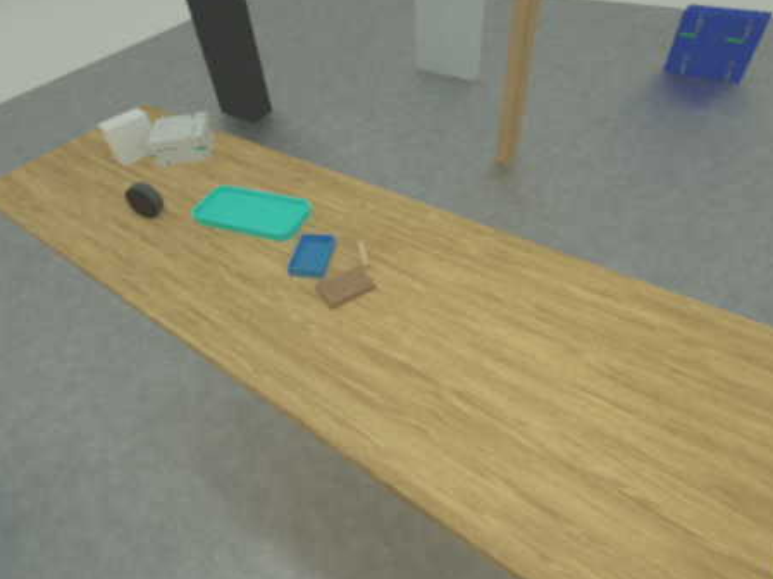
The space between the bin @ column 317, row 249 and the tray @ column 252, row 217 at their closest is 3.2 cm.
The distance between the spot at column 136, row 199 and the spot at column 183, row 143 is 25.4 cm.
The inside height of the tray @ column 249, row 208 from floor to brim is 1.4 cm.
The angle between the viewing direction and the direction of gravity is 45 deg.
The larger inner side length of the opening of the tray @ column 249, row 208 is 25.7 cm.
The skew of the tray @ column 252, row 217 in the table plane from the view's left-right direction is 22 deg.
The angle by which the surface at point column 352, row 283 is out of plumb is 88 deg.
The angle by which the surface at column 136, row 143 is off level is 90 deg.
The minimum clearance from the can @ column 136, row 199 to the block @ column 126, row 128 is 24.7 cm.
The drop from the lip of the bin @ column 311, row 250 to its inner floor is 2.1 cm.
